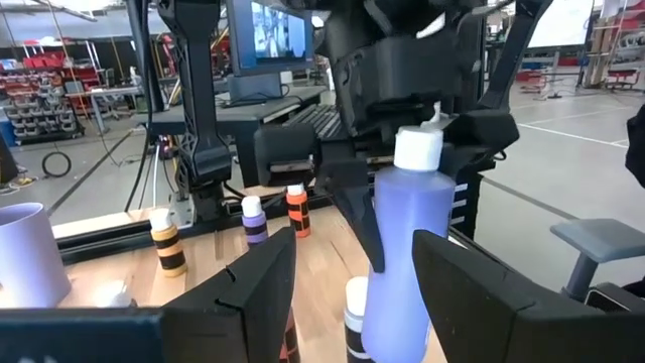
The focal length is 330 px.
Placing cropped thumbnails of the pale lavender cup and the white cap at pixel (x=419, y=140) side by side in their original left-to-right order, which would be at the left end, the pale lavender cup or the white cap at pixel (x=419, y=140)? the pale lavender cup
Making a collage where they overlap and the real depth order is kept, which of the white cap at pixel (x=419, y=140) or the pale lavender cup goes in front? the white cap
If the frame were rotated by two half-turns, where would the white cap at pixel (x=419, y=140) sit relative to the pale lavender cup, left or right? right
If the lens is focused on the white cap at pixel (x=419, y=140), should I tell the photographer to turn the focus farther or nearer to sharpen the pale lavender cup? farther
